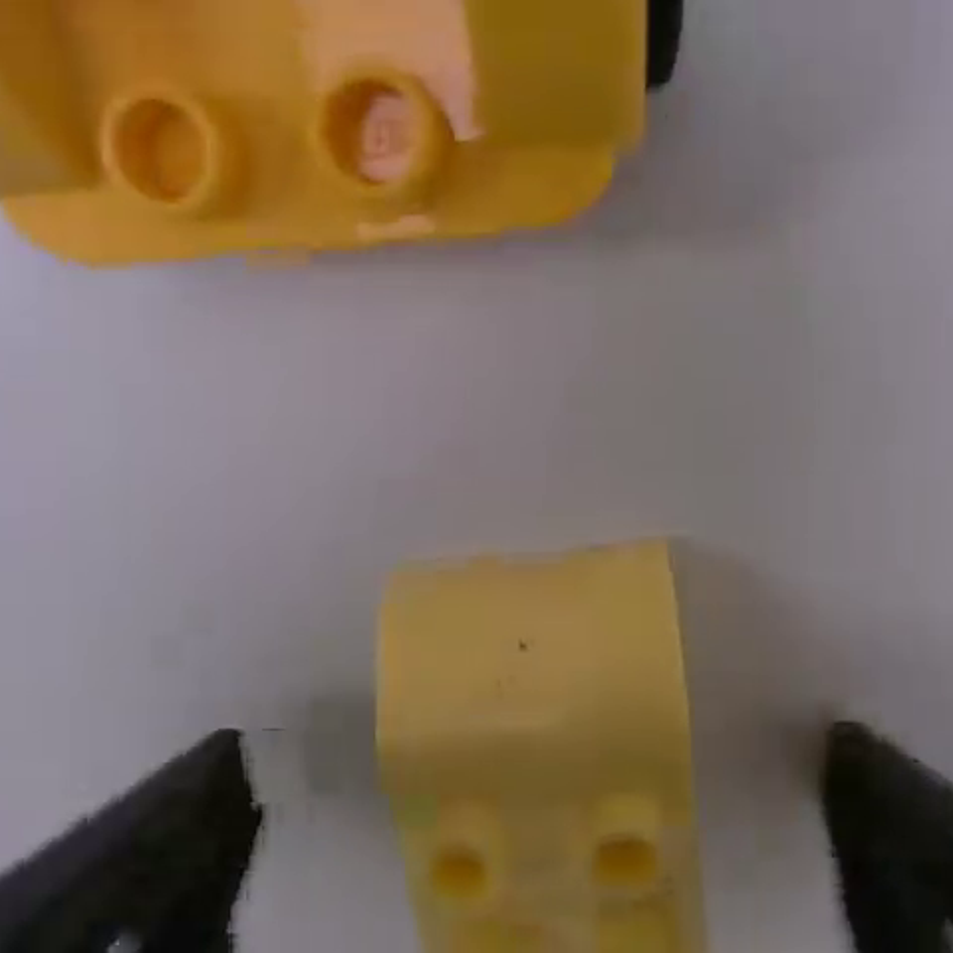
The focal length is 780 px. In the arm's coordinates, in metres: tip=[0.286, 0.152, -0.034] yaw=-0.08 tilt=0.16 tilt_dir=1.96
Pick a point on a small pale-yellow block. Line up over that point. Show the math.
Small pale-yellow block: at (537, 685)
Spot straight below the gripper: (540, 771)
Gap right in the picture ≈ 0.000 m
Gap up in the picture ≈ 0.022 m
Picture right, in the arm's axes = (cos(yaw), sin(yaw)) = (cos(-0.08), sin(-0.08)) = (0.997, -0.080)
Picture up, in the arm's axes = (-sin(yaw), cos(yaw)) = (0.080, 0.997)
Move = gap right · picture right + gap up · picture up = 0.000 · (0.997, -0.080) + 0.022 · (0.080, 0.997) = (0.002, 0.022) m
Target = tip + move = (0.286, 0.152) + (0.002, 0.022) = (0.288, 0.174) m
Distance to move = √(0.002² + 0.022²) = 0.022 m
Already lined up (within 0.02 m)? 0.022 ≥ 0.02, so no
